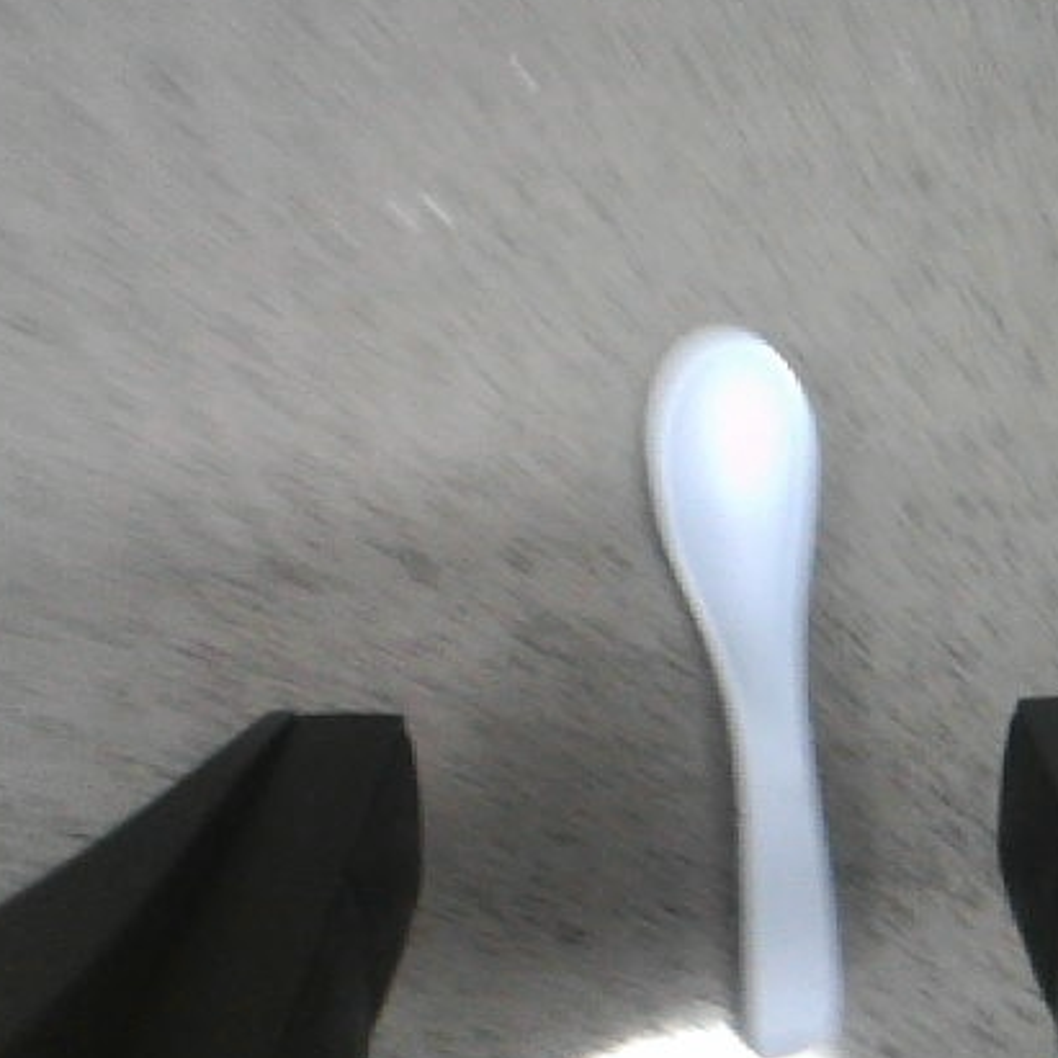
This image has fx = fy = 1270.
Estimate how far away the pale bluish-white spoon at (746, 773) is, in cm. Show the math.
True size ≈ 14.7 cm
Edges: (727, 330), (758, 1047)
Size in pixels = √((758 − 727)² + (1047 − 330)²) = 718 px
Distance from the camera = focal length × true size ÷ size in pixels = 1270 × 14.7 ÷ 718 = 26.0 cm
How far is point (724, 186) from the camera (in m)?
0.312
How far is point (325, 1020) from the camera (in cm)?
8.5
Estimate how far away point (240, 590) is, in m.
0.264
